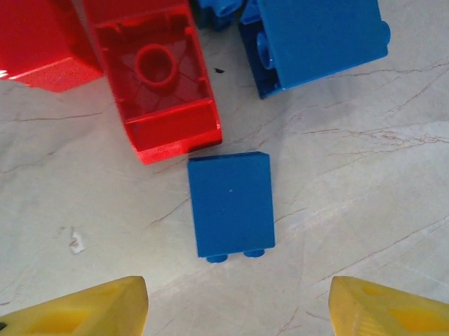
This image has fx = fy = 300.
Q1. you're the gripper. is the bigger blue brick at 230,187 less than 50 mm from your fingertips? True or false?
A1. true

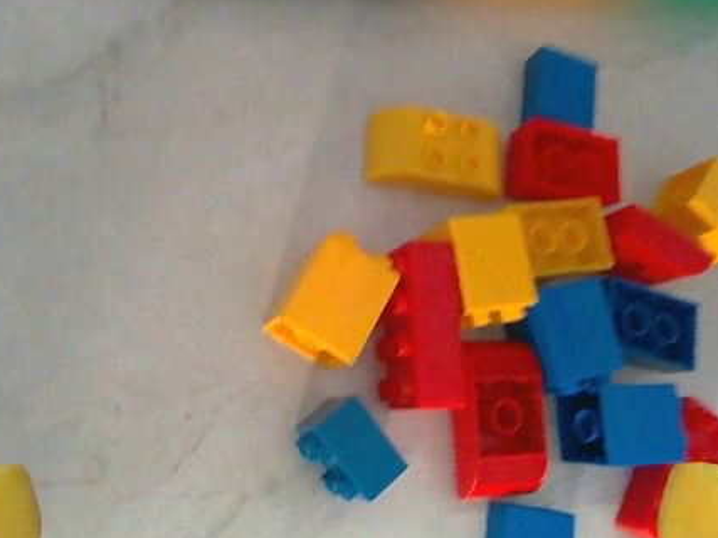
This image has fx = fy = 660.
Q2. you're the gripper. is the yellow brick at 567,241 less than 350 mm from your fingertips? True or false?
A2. true

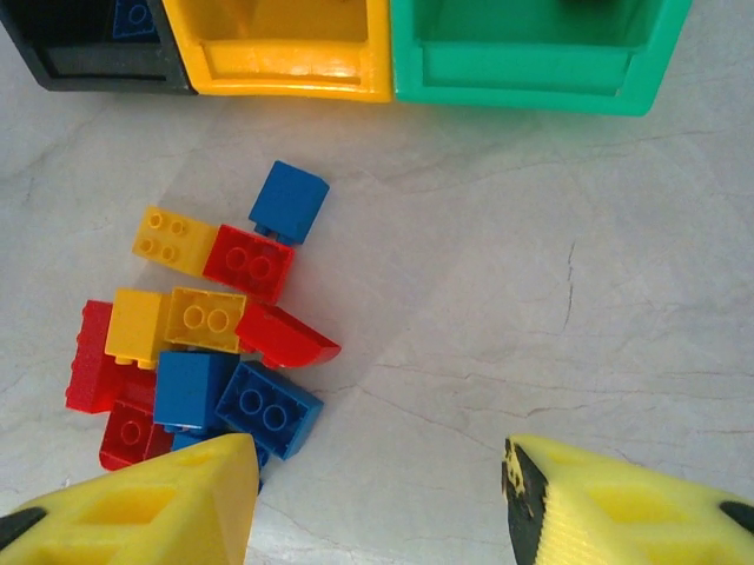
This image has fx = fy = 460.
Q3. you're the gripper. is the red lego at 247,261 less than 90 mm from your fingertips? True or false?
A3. false

